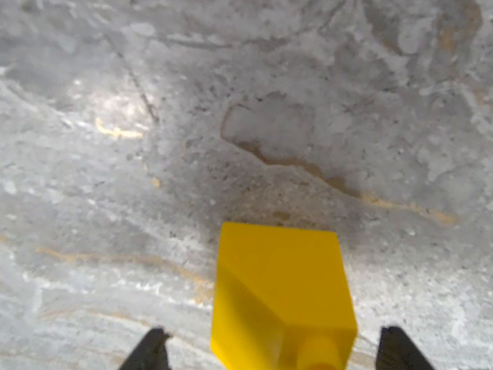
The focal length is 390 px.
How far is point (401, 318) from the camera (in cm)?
12.2
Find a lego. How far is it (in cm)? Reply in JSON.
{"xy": [281, 319], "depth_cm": 7.8}
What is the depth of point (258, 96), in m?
0.089
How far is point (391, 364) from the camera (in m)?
0.087
